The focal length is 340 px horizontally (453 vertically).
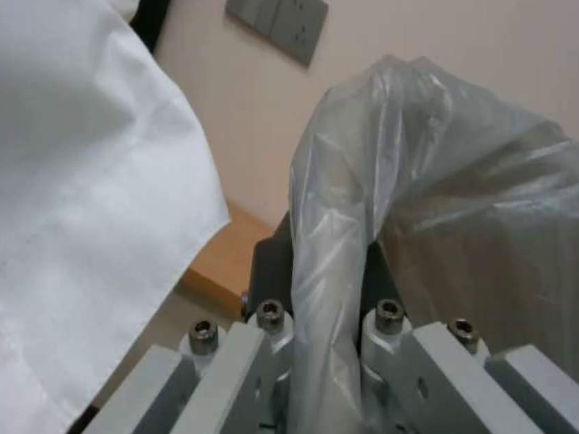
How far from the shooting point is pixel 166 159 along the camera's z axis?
0.105m

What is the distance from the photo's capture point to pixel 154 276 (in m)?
0.096

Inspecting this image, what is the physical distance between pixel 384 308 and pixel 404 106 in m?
0.053

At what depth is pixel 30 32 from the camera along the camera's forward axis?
0.269 feet

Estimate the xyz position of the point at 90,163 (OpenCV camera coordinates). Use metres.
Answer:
(-0.058, -0.012, 0.097)

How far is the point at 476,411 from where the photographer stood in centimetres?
6.5

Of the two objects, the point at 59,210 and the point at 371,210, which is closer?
the point at 59,210

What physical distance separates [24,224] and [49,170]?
0.042 ft

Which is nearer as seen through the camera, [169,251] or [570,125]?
[169,251]

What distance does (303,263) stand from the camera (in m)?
0.107

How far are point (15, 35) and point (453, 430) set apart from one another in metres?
0.122

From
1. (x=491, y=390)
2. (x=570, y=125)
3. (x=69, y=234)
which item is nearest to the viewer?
(x=491, y=390)

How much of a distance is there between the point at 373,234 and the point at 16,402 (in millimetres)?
109

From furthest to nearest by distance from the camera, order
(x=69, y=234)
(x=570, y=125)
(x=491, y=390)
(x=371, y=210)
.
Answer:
1. (x=570, y=125)
2. (x=371, y=210)
3. (x=69, y=234)
4. (x=491, y=390)

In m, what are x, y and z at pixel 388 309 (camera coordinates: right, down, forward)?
(0.029, 0.021, 0.100)

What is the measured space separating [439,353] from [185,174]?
81 millimetres

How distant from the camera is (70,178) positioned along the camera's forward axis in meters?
0.094

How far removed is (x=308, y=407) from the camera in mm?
92

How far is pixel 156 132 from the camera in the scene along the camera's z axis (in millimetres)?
105

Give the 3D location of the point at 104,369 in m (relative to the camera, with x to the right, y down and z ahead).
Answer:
(-0.051, 0.032, 0.090)

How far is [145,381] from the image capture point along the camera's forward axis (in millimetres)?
77

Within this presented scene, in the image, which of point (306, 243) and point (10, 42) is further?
point (306, 243)

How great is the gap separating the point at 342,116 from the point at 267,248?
44 millimetres
